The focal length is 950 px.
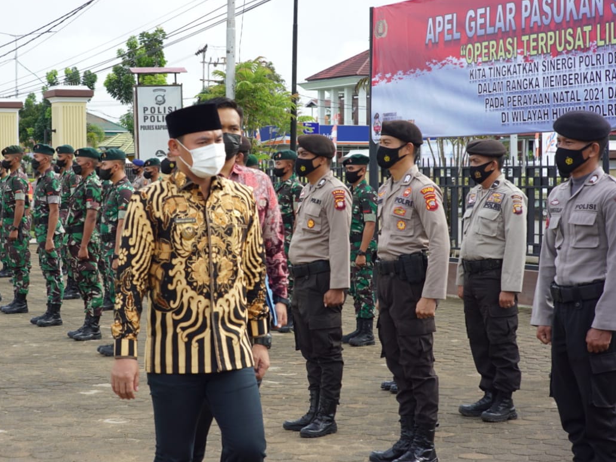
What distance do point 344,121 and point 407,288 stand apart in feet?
174

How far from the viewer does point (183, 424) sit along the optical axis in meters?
3.80

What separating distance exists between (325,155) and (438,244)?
4.13ft

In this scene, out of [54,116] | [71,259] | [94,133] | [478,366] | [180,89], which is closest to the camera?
[478,366]

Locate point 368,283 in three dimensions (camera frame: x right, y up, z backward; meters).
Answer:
(0.66, -0.57, -10.40)

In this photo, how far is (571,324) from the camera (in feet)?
16.1

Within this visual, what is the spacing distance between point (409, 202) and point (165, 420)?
8.77ft

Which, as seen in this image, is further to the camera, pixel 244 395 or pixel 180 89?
pixel 180 89

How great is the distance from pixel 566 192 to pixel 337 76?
5408 centimetres

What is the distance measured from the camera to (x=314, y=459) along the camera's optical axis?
5905 millimetres

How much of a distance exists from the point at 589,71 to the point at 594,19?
62cm

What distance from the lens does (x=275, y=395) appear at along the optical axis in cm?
774

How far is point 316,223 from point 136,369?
2945 millimetres

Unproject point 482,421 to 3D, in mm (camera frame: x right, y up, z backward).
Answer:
(1246, -1361, -6926)

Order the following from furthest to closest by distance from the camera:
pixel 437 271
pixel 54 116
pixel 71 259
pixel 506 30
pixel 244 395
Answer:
pixel 54 116, pixel 506 30, pixel 71 259, pixel 437 271, pixel 244 395

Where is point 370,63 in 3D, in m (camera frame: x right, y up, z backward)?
(1.00, 2.70, -15.39)

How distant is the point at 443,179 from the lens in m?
14.0

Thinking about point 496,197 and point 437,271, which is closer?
point 437,271

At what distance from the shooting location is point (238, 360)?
12.6ft

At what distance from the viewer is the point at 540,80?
1255 centimetres

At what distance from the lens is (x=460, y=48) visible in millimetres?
13872

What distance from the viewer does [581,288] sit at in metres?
4.89

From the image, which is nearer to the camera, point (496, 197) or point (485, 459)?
point (485, 459)
